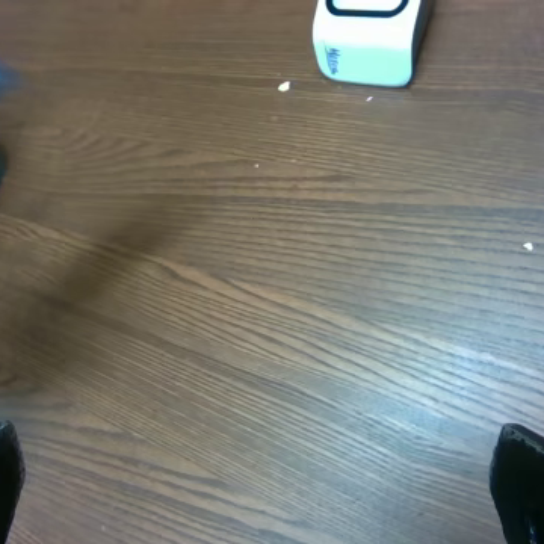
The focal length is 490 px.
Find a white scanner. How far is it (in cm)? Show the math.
Position in the image: (367, 30)
Opposite edges: (313, 43), (419, 43)
Apparent size = 419 - 313 = 106 px
True size: about 9.1 cm
Distance from the camera = focal length * true size / apparent size = 490 * 9.1 / 106 = 42.1 cm
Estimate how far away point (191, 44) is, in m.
0.564
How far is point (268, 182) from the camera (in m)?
0.471
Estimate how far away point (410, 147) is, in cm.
42.8
